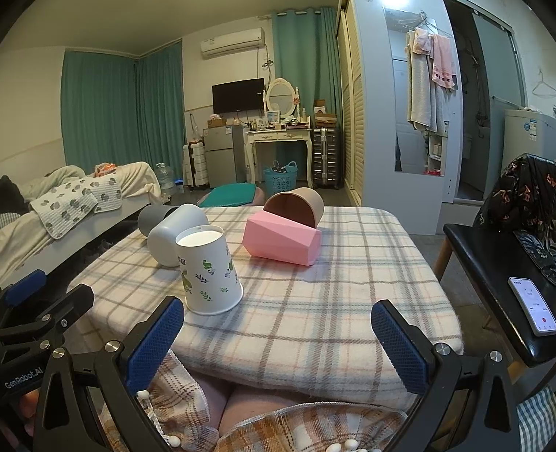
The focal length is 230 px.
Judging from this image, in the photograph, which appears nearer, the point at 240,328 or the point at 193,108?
the point at 240,328

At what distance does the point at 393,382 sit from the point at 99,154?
11.864ft

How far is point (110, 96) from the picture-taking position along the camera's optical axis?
88.37 inches

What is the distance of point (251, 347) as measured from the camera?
0.598ft

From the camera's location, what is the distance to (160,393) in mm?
136

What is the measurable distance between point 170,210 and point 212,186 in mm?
2648

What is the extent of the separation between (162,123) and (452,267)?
401.1cm

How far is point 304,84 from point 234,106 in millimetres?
957

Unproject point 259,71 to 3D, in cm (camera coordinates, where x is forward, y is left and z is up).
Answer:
(245.2, 23.7, 202.8)

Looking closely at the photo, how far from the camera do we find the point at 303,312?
22.1 centimetres

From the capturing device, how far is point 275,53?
90.76 inches

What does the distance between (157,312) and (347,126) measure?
245.5cm

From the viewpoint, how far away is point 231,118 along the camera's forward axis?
2767mm

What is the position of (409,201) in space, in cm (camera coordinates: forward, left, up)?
(132.0, -88.1, 17.3)

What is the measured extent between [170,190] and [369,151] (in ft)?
8.180

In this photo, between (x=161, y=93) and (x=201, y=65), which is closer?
(x=201, y=65)

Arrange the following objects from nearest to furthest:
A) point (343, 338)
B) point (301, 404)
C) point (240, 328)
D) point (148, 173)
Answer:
1. point (301, 404)
2. point (343, 338)
3. point (240, 328)
4. point (148, 173)

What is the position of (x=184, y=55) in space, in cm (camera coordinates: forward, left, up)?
(246.7, 140.7, 260.2)

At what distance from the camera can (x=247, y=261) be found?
0.322 metres

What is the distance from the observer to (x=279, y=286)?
26.5 centimetres

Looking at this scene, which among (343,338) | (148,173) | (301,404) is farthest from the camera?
(148,173)

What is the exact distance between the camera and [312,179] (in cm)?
255.8

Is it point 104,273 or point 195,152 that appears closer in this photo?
point 104,273
